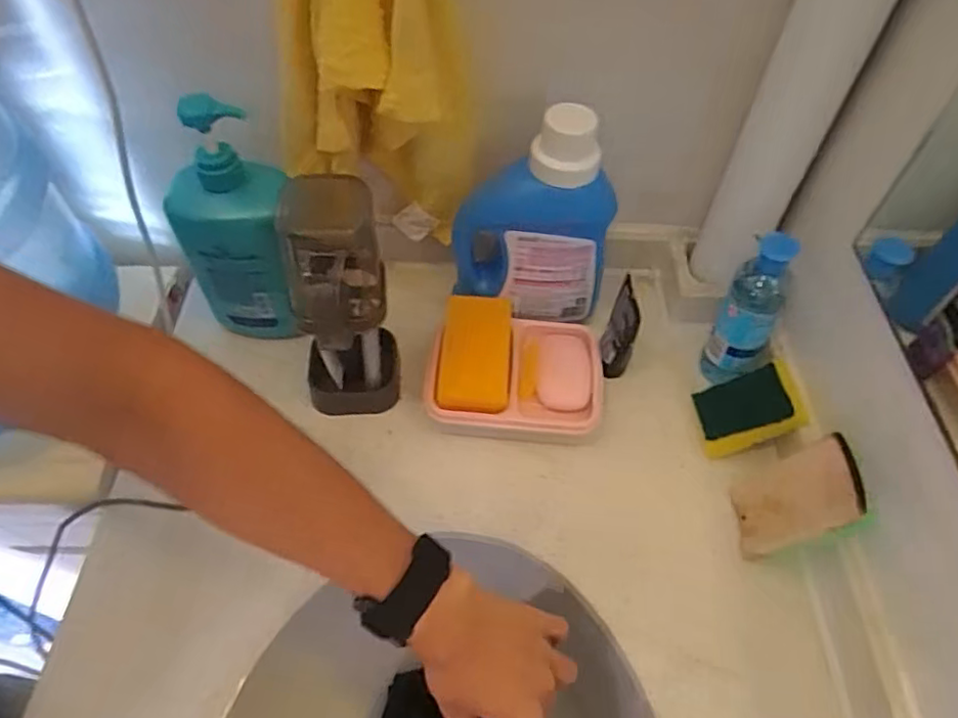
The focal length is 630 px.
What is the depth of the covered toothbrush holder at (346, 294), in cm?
51.7
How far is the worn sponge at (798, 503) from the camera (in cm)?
48.4
